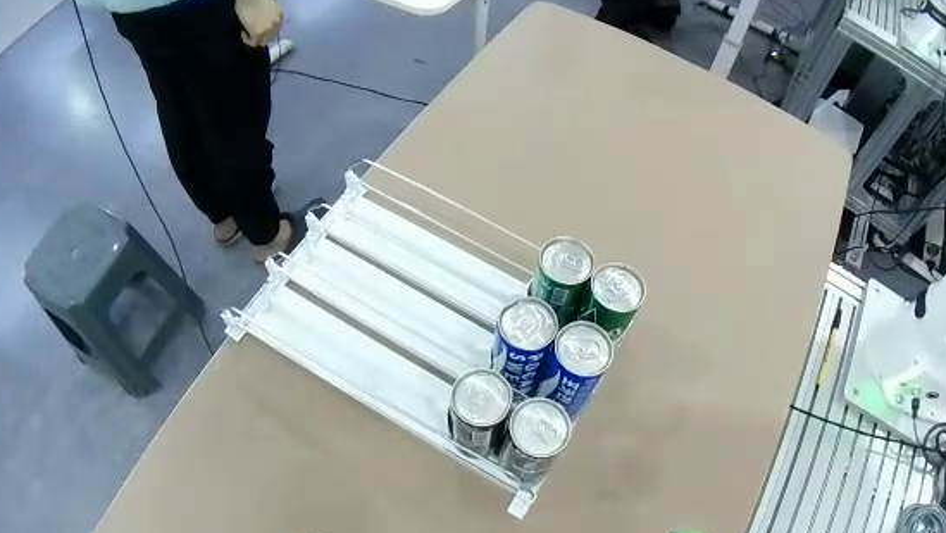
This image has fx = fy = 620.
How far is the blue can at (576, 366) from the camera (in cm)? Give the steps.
True size ~ 4.7 cm
Edges: (551, 351), (598, 380)
Apparent size = sqrt((598 - 551)**2 + (380 - 351)**2) = 55 px
Distance from the camera = focal length * true size / apparent size = 620 * 4.7 / 55 = 53.0 cm
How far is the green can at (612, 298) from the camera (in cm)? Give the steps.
True size ~ 4.8 cm
Edges: (590, 285), (636, 312)
Apparent size = sqrt((636 - 590)**2 + (312 - 285)**2) = 53 px
Distance from the camera = focal length * true size / apparent size = 620 * 4.8 / 53 = 56.2 cm
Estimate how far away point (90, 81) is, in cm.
198.8
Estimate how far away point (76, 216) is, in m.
1.235
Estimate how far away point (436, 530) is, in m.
0.590
